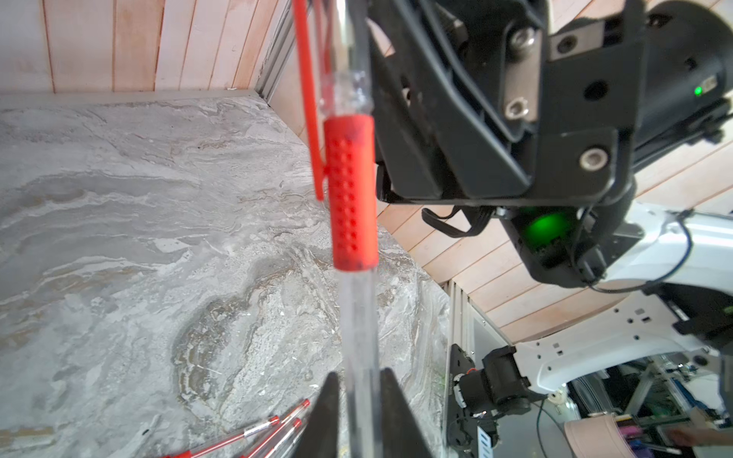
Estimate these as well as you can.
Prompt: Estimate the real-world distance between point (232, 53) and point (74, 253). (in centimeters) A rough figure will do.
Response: approximately 45 centimeters

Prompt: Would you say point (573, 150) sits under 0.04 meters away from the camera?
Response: nope

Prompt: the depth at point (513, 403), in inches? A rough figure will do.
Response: approximately 17 inches

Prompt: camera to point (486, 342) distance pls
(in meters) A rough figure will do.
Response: approximately 0.67 meters

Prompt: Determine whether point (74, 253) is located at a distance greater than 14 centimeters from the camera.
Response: yep

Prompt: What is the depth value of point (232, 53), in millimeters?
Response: approximately 520 millimeters

